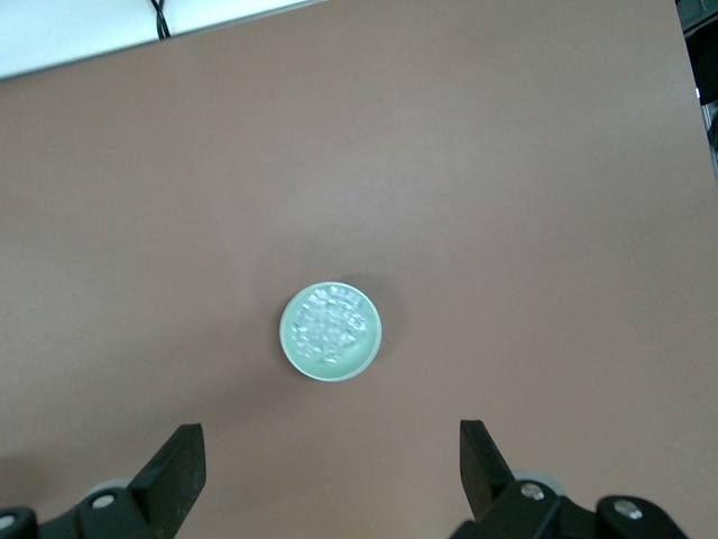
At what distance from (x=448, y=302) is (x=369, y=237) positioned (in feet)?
0.504

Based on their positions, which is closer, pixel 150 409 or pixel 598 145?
pixel 150 409

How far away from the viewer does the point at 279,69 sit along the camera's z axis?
2.010 ft

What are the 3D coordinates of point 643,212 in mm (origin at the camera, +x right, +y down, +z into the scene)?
(444, -92, 678)

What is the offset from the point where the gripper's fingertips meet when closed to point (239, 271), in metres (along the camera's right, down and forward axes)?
(-0.164, -0.060, 0.458)

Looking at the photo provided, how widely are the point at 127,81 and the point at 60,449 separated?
525mm

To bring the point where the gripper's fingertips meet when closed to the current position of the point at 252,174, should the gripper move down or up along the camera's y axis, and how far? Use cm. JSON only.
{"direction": "up", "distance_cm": 19.7}

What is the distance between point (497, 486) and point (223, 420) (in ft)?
1.942

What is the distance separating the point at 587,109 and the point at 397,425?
0.562 metres

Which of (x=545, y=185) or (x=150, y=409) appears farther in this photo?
(x=545, y=185)

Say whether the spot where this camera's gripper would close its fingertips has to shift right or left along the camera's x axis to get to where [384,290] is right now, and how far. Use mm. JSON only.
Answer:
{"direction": "right", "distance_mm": 44}

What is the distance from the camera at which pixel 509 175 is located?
0.654 m

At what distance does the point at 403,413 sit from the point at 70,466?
484mm

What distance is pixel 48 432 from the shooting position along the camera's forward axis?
0.607 meters

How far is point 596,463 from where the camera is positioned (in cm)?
69.4

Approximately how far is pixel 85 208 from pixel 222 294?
22.1cm

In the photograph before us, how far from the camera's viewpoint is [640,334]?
689 mm

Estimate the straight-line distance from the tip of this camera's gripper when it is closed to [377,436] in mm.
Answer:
527

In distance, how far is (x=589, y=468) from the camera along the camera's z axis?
2.274ft

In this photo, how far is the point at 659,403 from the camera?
2.293ft

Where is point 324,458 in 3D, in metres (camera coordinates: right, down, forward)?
(-0.055, 0.281, 0.648)

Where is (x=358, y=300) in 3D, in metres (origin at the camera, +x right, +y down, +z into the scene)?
(-0.004, 0.040, 0.605)

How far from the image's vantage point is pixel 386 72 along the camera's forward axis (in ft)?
2.059

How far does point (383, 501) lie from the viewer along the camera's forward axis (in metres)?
0.661
